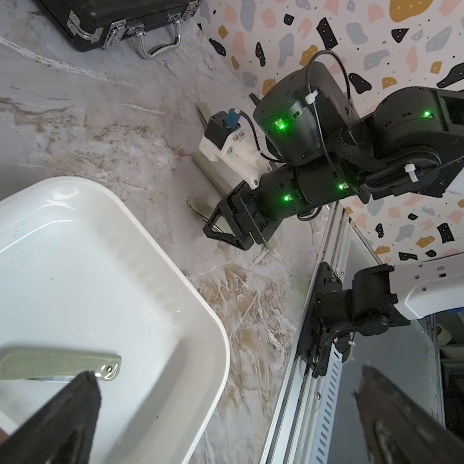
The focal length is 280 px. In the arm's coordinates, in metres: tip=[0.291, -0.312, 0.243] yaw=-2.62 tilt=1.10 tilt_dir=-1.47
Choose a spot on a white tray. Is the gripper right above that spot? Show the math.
White tray: pixel (51, 272)
Where the gripper would land: (71, 383)
Error right in the image: about -0.038 m
Error up in the image: about 0.088 m
Image right, in the arm's axes = (cos(yaw), sin(yaw)) = (cos(-2.62), sin(-2.62)) = (-0.867, -0.498)
Image up, in the arm's axes = (-sin(yaw), cos(yaw)) = (0.498, -0.867)
Move = error right * image right + error up * image up = -0.038 * (-0.867, -0.498) + 0.088 * (0.498, -0.867) = (0.077, -0.057) m
Goal = tip + move = (0.291, -0.312) + (0.077, -0.057) = (0.368, -0.369) m
Distance to move = sqrt(0.077^2 + (-0.057)^2) = 0.096 m
Lined up (within 0.02 m)? 0.096 >= 0.02, so no
